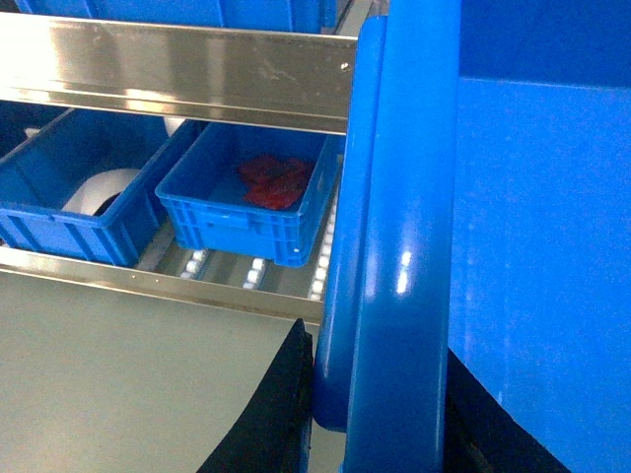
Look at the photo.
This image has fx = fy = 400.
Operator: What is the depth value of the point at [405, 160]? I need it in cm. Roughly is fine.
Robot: 8
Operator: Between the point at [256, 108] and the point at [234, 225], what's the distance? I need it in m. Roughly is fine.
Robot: 0.44
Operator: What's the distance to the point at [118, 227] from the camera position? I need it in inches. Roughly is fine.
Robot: 33
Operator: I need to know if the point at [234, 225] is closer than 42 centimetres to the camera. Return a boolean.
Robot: false
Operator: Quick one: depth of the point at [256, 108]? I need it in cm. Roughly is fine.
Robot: 42
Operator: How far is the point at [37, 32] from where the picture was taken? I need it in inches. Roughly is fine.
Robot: 16
